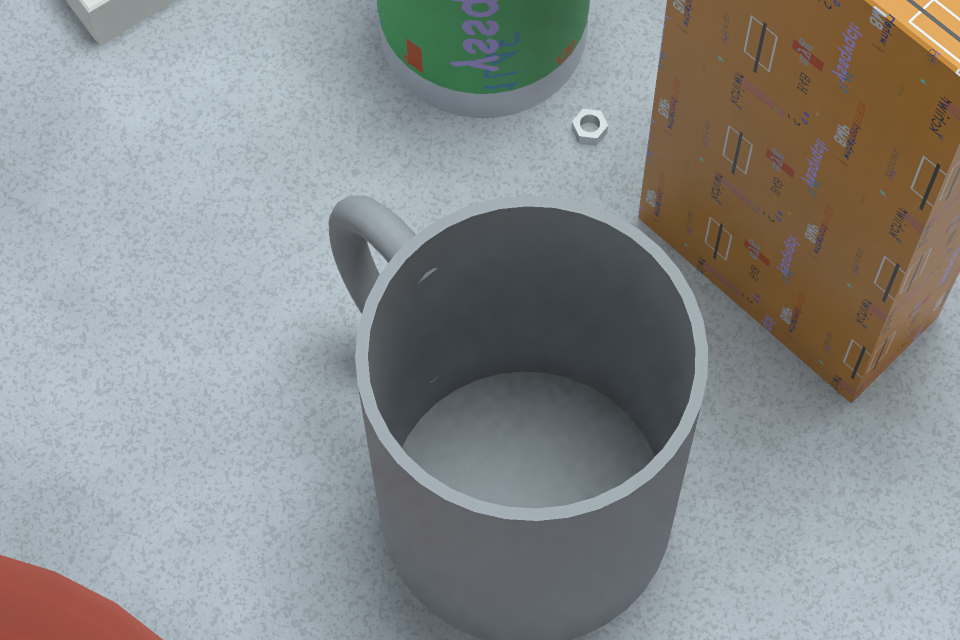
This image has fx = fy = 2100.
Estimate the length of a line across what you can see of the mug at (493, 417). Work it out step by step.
Physical size ≈ 7.8 cm
Opposite edges: (363, 417), (697, 417)
Apparent size = 697 - 363 = 334 px
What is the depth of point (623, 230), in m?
0.51
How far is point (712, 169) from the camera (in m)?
0.57
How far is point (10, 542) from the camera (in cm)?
59.3
